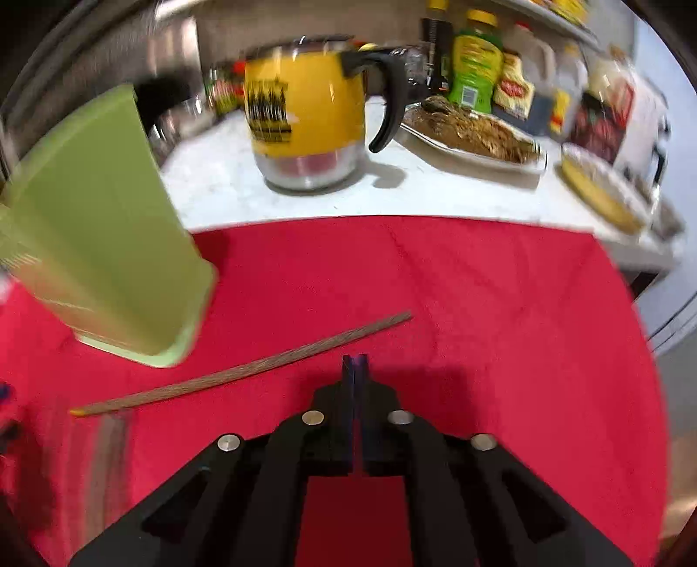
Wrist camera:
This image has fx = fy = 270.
(1) Not the pixel distance, the real one: how far is the surface at 184,263 from the yellow kettle seen at 305,122?
(A) 12.6 centimeters (B) 18.8 centimeters
Solution: (A)
(2) How far is the yellow kettle seen at 305,122 from me, looking through this camera?
(A) 16.0 centimeters (B) 31.9 centimeters (C) 4.0 centimeters (D) 8.0 centimeters
Solution: (A)
(3) Which one is more distant from the lens: the surface at 452,110 or the angled chopstick seen at 244,371?
(A) the angled chopstick seen at 244,371 (B) the surface at 452,110
Solution: (B)
